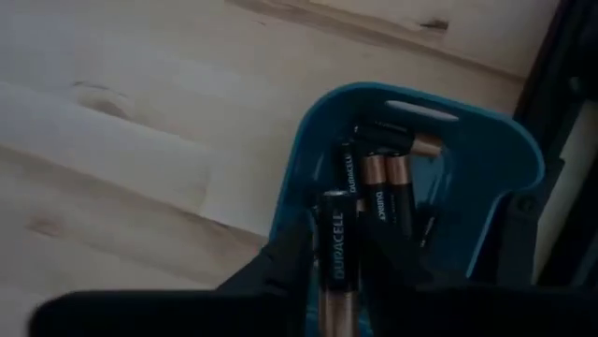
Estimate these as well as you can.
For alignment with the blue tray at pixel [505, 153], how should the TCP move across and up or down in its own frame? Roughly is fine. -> 8 centimeters right, 2 centimeters up.
